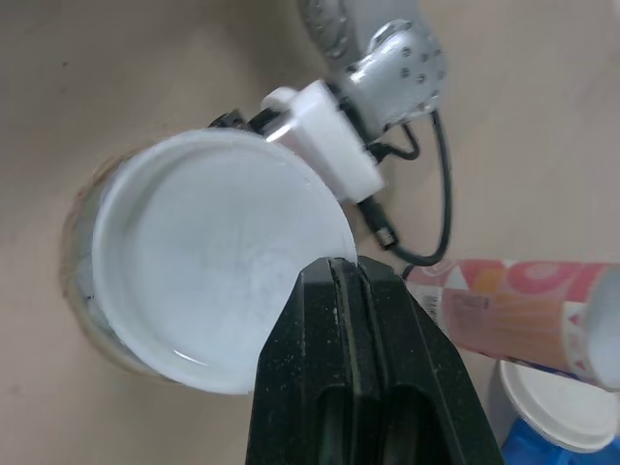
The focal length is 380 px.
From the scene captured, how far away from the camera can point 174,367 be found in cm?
9.5

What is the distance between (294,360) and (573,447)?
0.362 m

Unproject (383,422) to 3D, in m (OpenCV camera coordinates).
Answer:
(0.011, 0.030, 0.059)

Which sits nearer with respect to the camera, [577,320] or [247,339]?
[247,339]

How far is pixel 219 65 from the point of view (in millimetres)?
245

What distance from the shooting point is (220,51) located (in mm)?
245

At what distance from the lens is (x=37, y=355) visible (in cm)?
19.9

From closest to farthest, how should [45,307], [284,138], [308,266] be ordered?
1. [308,266]
2. [284,138]
3. [45,307]

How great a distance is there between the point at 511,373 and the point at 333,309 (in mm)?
326

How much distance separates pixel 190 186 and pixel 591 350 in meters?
0.191

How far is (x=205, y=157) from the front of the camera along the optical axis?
95mm

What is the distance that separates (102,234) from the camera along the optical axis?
0.293ft

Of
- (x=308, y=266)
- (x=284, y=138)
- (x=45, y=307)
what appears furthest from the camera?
(x=45, y=307)

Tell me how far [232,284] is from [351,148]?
0.255ft

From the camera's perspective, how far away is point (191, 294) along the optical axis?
102mm

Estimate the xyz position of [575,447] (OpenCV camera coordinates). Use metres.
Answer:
(0.215, 0.174, 0.307)

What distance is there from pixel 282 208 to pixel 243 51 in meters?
0.192

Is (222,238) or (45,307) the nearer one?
(222,238)

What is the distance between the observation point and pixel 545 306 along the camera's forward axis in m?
0.193

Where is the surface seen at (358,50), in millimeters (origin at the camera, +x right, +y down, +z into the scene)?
(23, -91, 189)

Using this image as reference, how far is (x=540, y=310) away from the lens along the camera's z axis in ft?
0.641

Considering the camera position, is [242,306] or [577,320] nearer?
[242,306]
